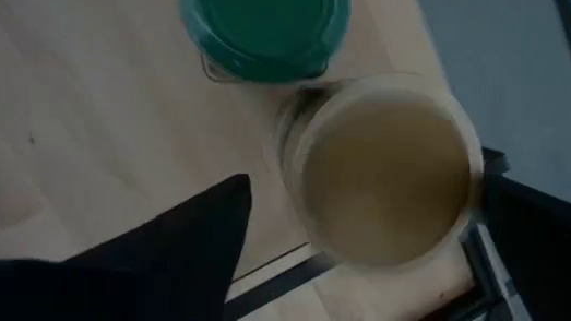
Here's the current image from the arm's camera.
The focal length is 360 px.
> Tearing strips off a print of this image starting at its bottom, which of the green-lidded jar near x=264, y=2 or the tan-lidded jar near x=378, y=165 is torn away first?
the tan-lidded jar
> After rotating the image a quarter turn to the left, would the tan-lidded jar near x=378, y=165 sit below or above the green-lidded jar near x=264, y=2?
above
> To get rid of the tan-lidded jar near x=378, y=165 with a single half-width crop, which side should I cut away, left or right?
right
